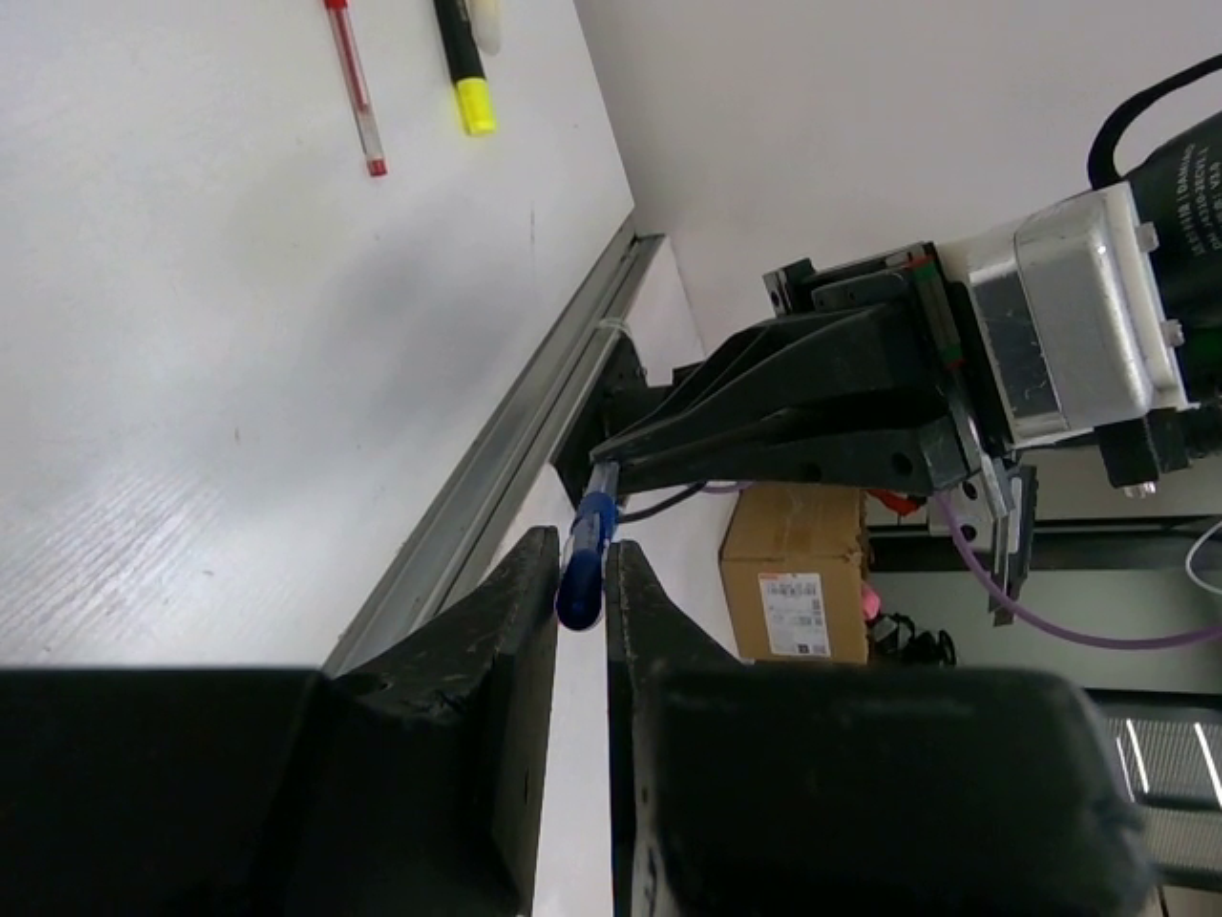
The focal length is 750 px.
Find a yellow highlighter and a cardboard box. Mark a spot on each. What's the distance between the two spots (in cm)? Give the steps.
Yellow highlighter: pixel (464, 62), depth ≈ 48.0 cm
Cardboard box: pixel (791, 549), depth ≈ 91.7 cm
Difference across the image ≈ 48.0 cm
Depth difference = 91.7 - 48.0 = 43.7 cm
Distance = √(difference across the image² + depth difference²) = √(48.0² + 43.7²) = 64.9 cm
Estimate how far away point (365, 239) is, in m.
0.402
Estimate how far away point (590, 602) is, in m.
0.129
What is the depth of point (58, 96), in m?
0.261
